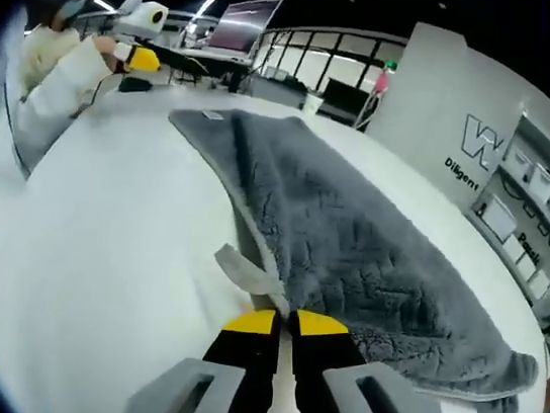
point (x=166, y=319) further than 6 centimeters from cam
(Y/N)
Y
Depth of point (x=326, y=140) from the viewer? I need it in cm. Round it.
Its depth is about 54 centimeters.
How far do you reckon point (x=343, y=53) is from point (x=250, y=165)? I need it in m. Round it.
I get 4.79 meters.
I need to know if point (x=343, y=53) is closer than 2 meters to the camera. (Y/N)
N
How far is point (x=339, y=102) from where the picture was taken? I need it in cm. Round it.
About 363 centimeters from the camera.
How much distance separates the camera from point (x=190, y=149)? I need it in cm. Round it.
Its depth is about 25 centimeters.
